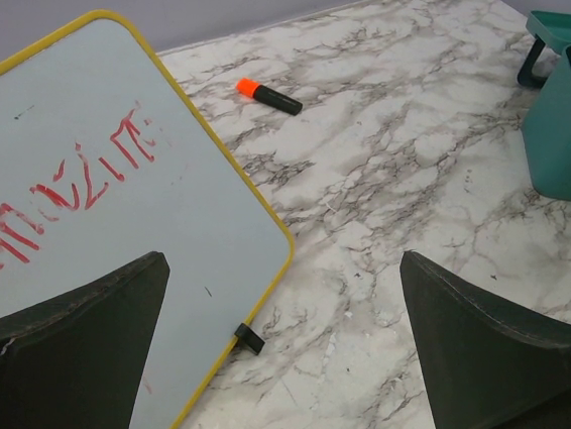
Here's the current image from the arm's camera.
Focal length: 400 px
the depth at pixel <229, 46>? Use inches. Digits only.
26.9
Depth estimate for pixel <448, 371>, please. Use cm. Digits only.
10.2
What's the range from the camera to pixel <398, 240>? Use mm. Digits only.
459
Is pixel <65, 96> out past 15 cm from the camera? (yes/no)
Yes.
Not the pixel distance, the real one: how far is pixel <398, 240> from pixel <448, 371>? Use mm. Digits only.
369
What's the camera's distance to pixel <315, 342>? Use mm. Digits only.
394
